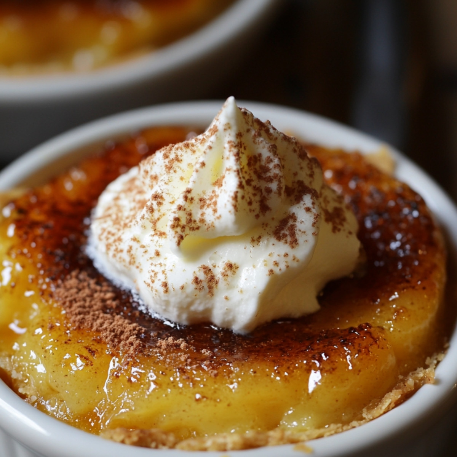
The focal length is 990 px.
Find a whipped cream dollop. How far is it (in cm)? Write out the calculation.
Location: (225, 227)
Endpoints: (91, 230), (357, 225)
Span in pixels = sqrt((357 - 91)^2 + (230 - 225)^2) = 266 px
True span: about 4.6 cm
Distance = focal length * true span / span in pixels = 990 * 4.6 / 266 = 17.1 cm
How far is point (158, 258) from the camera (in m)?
0.172
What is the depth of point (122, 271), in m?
0.180
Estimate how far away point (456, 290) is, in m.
0.186
